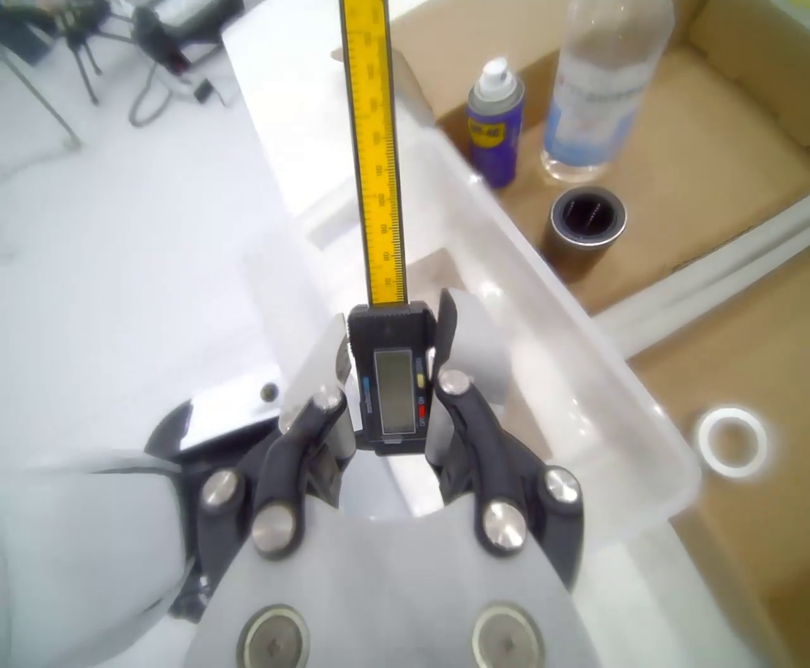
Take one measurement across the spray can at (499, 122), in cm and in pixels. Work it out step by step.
True size ≈ 4.4 cm
Endpoints: (467, 119), (521, 125)
Size in pixels = √((521 − 467)² + (125 − 119)²) = 54 px
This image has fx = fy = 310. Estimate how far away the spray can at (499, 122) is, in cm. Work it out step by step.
Distance from the camera = focal length × true size / size in pixels = 310 × 4.4 / 54 = 25.3 cm
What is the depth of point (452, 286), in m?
0.300
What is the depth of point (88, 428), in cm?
142.1
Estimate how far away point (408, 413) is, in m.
0.118
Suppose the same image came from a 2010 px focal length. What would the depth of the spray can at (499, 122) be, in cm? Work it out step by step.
Distance from the camera = focal length × true size / size in pixels = 2010 × 4.4 / 54 = 163.8 cm
